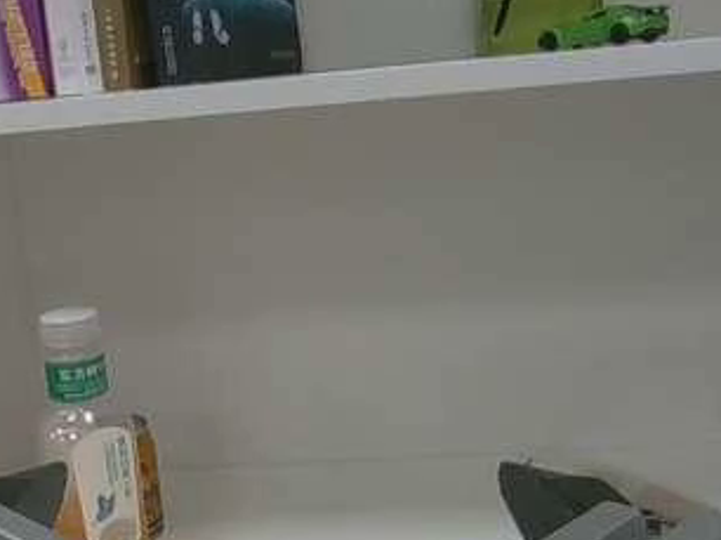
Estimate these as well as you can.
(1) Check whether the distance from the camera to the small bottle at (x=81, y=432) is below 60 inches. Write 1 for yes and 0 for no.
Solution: 1
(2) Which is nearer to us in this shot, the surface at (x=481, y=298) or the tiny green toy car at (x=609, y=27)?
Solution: The tiny green toy car at (x=609, y=27).
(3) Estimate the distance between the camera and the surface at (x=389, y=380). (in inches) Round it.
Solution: Around 33 inches.
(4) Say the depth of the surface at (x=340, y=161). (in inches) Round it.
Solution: Around 31 inches.
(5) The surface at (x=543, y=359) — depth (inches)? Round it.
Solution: Around 33 inches.
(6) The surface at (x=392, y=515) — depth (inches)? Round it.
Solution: Around 29 inches.
